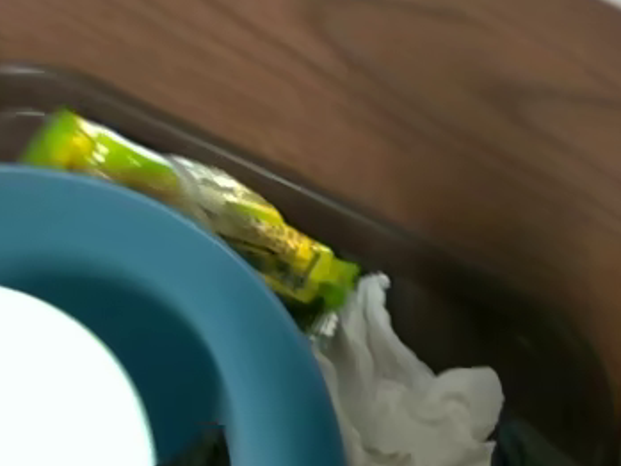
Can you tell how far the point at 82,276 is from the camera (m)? 0.201m.
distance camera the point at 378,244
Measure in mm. 244mm.
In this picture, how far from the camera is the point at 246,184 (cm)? 24.7cm.
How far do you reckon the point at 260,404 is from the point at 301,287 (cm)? 5.3cm.
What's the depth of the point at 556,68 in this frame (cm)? 30.9cm.
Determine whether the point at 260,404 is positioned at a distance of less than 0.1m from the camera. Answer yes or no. No.
